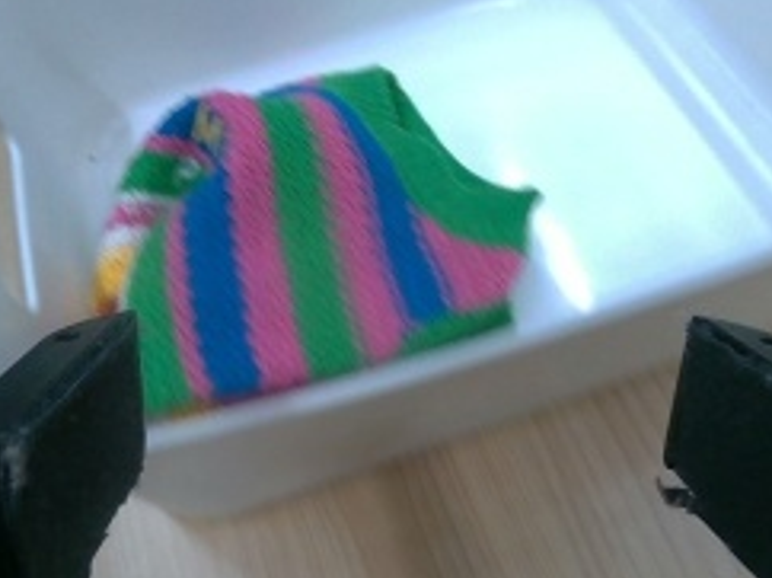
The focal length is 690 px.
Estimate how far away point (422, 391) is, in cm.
14.8
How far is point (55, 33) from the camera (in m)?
0.25
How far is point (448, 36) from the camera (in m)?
0.29
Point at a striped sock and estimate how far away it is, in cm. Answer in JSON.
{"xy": [301, 241], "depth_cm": 20.9}
